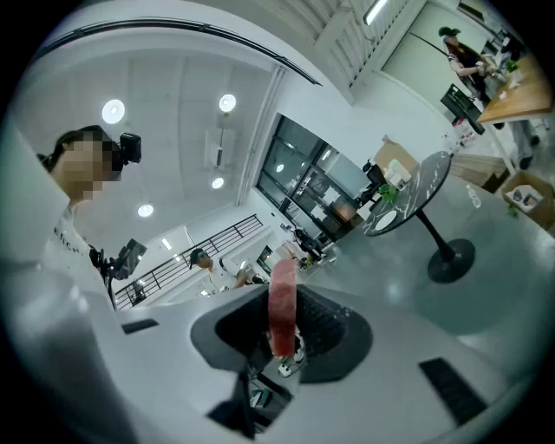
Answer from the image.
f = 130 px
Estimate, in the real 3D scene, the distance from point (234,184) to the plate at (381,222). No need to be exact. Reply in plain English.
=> Straight line: 649 cm.
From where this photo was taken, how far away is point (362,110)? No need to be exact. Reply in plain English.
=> Somewhere near 230 cm.
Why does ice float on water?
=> Ice floats because it is less dense than liquid water.
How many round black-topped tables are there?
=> Just one.
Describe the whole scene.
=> A fisheye view shows a bright indoor workspace with white walls, a high ceiling and a smooth grey-green floor. A few people are around the room, one of them close by on the left with a device worn on the head. A dark gripper fills the lower middle, and furniture and cardboard boxes are on the right.
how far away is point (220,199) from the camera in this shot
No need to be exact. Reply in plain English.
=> Maybe 615 cm.
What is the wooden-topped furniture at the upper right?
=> A table.
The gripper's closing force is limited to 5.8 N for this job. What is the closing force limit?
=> The closing force is limited to 5.8 N.
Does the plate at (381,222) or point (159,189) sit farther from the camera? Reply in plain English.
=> That would be point (159,189).
